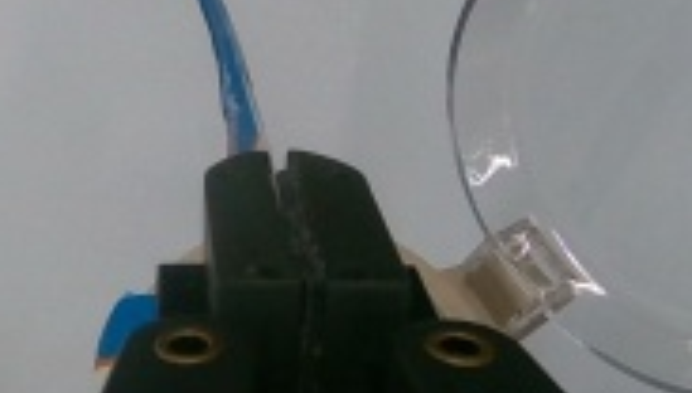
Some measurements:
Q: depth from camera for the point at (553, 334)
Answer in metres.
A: 0.275 metres.
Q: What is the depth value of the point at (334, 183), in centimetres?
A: 11.8 centimetres.
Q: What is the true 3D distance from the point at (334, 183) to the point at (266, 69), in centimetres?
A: 19.2 centimetres.
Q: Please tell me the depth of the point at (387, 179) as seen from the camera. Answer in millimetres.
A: 290 millimetres.
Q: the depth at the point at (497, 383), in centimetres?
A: 7.6 centimetres.
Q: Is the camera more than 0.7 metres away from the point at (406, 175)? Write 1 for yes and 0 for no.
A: 0
